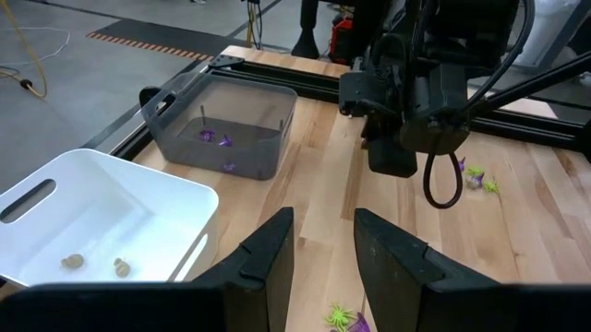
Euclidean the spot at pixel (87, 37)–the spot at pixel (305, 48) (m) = 2.0
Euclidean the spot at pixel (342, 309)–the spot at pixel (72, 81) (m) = 2.6
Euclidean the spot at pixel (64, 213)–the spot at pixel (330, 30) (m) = 2.9
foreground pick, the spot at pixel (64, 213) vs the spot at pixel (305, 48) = spot at pixel (64, 213)
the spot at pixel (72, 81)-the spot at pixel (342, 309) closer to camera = spot at pixel (342, 309)
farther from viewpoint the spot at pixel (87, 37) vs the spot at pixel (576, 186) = spot at pixel (87, 37)
